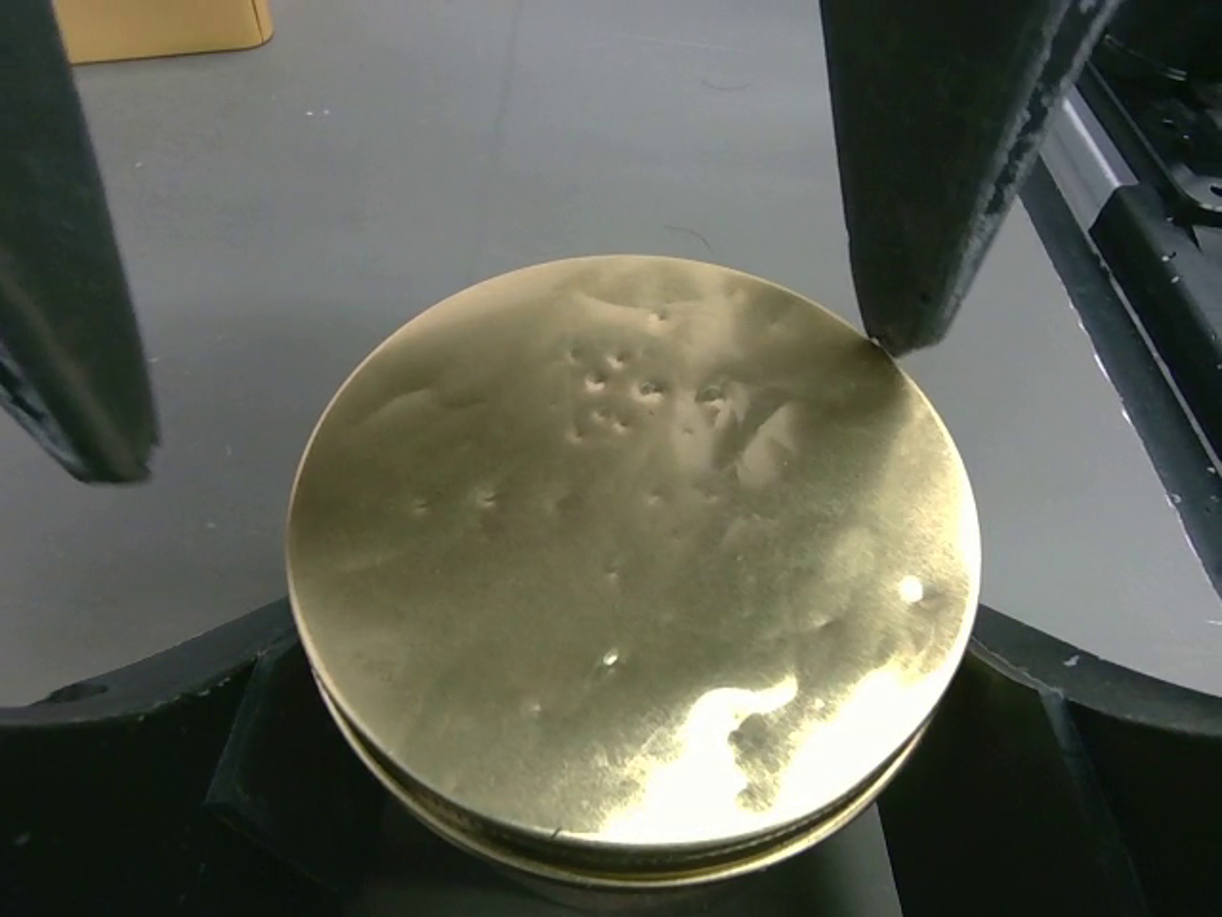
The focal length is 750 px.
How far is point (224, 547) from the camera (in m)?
0.151
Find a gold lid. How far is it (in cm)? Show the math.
Location: (634, 535)
Edge pixels: (289, 554), (978, 554)
Size in the image = 978 - 289 = 689 px
True size ~ 7.8 cm
Depth = focal length * true size / size in the image = 750 * 7.8 / 689 = 8.5 cm
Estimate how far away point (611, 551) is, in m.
0.083
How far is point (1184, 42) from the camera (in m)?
0.282
